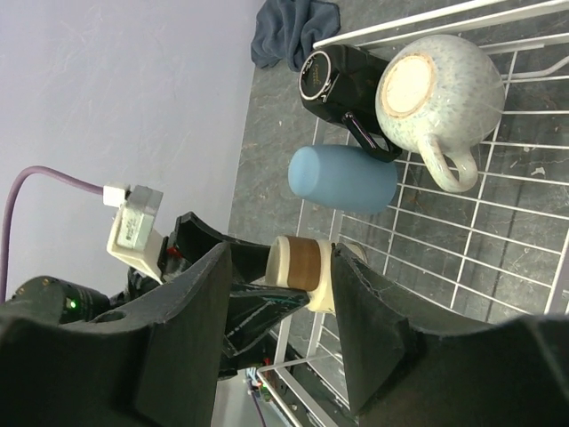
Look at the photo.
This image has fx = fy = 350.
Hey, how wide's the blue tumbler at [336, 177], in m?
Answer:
About 0.066 m.
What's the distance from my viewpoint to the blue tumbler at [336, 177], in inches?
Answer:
I'd estimate 13.5 in.
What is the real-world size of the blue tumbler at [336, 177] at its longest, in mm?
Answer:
Roughly 121 mm.
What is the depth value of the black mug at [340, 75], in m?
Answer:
Around 0.317 m.
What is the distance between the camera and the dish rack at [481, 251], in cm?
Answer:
35.1 cm from the camera.
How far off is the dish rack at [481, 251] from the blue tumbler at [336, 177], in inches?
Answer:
I get 6.6 in.
